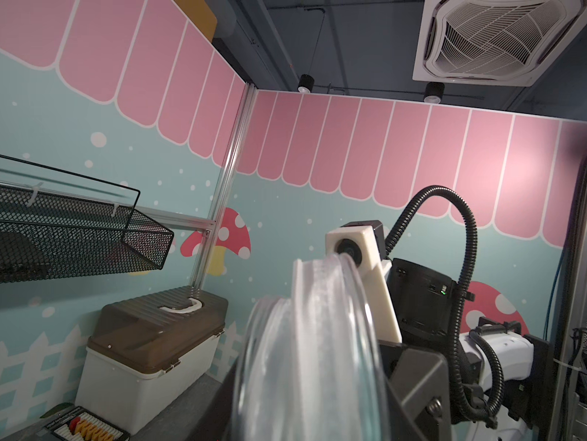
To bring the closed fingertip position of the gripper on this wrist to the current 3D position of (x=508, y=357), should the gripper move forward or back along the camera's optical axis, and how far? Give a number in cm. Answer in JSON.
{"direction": "forward", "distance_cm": 21.0}

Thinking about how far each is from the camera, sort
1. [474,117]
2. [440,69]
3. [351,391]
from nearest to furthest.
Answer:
[351,391]
[474,117]
[440,69]

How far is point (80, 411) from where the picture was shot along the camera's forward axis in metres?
0.554

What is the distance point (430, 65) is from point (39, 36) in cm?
250.1

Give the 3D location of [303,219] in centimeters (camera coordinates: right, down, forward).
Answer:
(3.4, -0.3, 80.6)

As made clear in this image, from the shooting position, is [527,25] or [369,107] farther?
[527,25]

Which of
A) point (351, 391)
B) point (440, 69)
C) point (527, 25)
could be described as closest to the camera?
point (351, 391)

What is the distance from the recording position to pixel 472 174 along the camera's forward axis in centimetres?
64.8

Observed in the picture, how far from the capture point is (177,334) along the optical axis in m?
0.611

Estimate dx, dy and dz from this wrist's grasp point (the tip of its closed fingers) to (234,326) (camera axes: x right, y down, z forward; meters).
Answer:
(-0.199, 0.284, 0.752)

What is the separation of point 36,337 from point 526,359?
0.866 m

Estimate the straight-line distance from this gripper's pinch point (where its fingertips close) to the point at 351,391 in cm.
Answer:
2.6

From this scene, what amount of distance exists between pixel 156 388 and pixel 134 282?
27.0 centimetres

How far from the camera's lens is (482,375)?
0.898 ft

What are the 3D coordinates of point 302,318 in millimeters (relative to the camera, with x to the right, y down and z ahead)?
(3, 31, 84)

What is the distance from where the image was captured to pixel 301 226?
80.5 centimetres

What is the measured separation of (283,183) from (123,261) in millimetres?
504

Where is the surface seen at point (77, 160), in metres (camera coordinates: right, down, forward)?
(-0.445, -0.117, 0.525)

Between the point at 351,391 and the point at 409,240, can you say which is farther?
the point at 409,240

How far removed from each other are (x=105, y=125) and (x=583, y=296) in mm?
1106

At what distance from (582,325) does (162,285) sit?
1.069 m

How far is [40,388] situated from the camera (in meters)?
0.559

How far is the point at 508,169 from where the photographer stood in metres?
0.622

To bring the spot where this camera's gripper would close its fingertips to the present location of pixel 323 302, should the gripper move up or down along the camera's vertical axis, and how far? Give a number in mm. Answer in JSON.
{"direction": "up", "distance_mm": 21}

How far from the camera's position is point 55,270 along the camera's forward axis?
388 millimetres

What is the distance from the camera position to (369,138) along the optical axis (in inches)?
29.81

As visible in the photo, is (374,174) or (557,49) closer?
(374,174)
